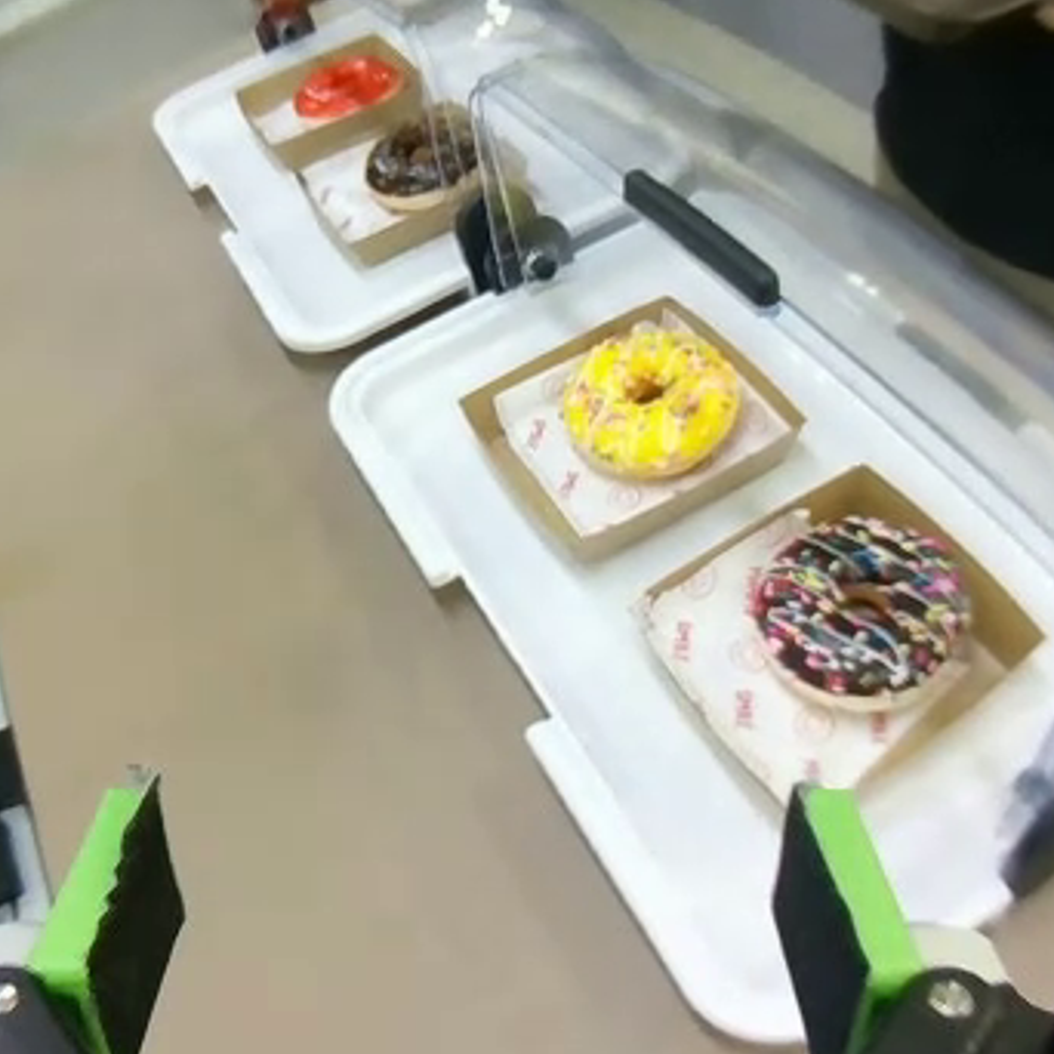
Q1. the box at 590,513, width
A1. 144 millimeters

Q2. Which of these is closer to the viewer: the box at 590,513 or the sprinkled donut at 864,605?
A2. the sprinkled donut

Q3. Give me the range from the camera to the yellow donut at 651,399.
A3. 583 millimeters

